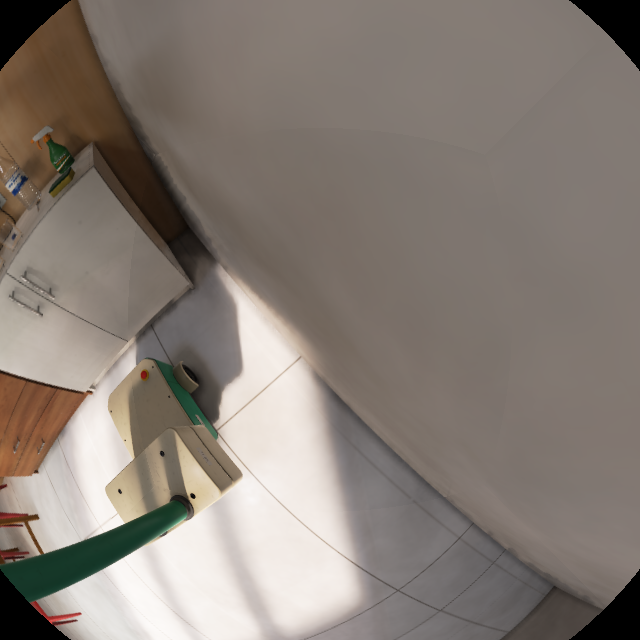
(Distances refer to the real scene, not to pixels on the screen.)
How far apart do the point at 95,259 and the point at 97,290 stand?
0.144 m

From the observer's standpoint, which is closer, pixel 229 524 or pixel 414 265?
pixel 414 265

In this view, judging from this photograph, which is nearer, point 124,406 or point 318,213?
point 318,213

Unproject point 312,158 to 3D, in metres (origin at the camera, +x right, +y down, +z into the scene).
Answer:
(-0.004, -0.087, 0.112)

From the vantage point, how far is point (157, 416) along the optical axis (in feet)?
2.372

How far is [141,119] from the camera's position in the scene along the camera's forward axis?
35.8 centimetres

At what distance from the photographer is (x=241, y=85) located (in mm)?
94

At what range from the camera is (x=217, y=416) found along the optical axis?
935 mm

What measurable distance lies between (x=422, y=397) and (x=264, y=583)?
1267mm

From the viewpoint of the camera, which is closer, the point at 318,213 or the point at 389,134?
the point at 389,134

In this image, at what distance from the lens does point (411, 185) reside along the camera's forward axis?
81mm

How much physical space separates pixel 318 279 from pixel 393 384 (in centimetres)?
15.3

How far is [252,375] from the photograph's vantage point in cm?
100.0

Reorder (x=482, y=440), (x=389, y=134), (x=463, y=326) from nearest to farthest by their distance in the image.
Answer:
(x=389, y=134) → (x=463, y=326) → (x=482, y=440)

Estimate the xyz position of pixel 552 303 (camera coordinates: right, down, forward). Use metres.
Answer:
(0.084, -0.006, 0.060)

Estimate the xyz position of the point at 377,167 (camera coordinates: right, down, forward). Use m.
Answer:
(0.024, -0.064, 0.087)

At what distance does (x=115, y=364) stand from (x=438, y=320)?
1.505 m

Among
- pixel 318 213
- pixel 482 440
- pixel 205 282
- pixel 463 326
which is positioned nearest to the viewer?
pixel 463 326

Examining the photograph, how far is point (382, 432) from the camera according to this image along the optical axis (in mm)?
715

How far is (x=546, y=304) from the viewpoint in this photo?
6.2cm

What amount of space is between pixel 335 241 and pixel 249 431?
96.5 cm

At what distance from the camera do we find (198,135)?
0.196m

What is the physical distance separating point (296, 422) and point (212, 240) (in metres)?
0.760
